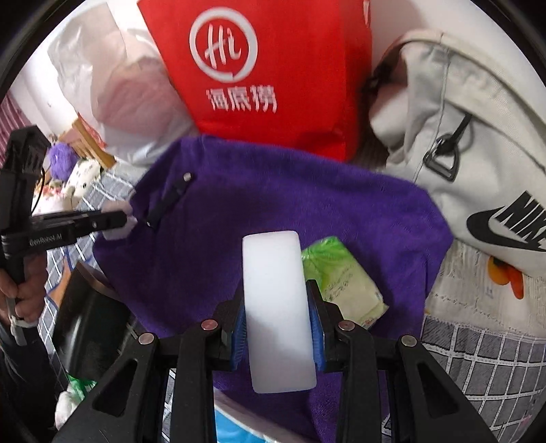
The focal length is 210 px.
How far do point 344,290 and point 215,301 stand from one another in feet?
0.359

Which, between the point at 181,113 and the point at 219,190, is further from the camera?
the point at 181,113

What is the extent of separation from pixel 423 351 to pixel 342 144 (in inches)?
7.29

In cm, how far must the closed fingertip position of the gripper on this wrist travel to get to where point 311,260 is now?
3.7

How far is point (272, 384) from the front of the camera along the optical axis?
0.260ft

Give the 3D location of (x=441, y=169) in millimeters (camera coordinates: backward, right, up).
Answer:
(-130, 137, 53)

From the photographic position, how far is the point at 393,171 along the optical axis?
198 millimetres

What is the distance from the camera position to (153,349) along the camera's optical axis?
0.058 m

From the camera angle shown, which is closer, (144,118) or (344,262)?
(344,262)

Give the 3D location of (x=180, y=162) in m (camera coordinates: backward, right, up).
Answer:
(-0.266, -0.139, 0.099)

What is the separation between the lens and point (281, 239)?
0.376 ft

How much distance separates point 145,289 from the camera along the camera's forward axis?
18.1 cm

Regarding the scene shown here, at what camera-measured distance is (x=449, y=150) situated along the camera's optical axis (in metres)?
0.118

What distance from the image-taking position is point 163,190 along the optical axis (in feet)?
0.837

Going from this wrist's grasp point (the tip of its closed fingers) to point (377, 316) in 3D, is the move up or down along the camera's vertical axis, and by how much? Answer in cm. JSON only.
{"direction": "down", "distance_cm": 2.0}

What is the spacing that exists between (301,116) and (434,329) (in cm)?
22.6

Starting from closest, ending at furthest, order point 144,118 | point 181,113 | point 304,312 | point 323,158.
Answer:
point 304,312
point 323,158
point 144,118
point 181,113

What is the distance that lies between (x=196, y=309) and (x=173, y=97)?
0.989 ft

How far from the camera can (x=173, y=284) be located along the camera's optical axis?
0.613ft

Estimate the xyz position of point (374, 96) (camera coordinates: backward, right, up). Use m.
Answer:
(-0.169, 0.101, 0.142)

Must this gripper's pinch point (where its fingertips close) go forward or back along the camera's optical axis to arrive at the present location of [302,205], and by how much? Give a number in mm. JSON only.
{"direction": "forward", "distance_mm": 78}

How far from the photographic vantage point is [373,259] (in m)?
0.160

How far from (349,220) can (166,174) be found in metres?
0.246

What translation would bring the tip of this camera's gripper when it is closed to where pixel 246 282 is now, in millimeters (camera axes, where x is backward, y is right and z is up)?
(25, -17, 11)

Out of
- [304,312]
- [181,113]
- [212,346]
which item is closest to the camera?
[212,346]

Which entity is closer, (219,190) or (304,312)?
(304,312)

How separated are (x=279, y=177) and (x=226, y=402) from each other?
0.209 metres
